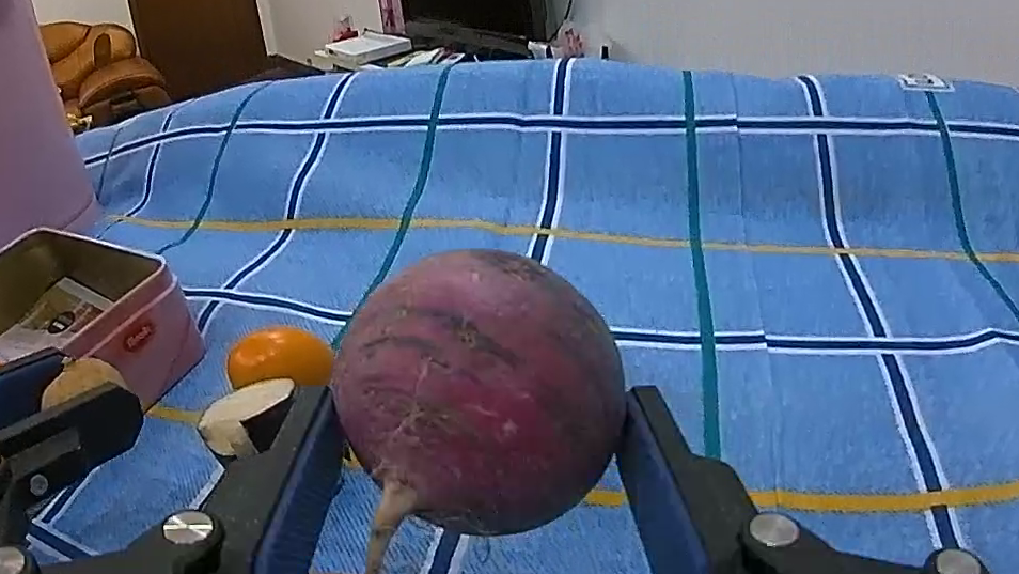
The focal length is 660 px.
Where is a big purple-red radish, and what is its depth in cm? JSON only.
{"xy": [476, 375], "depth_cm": 9.5}
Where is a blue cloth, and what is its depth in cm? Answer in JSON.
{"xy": [767, 241], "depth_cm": 30.8}
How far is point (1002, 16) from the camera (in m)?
0.848
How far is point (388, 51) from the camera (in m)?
2.270
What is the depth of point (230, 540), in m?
0.076
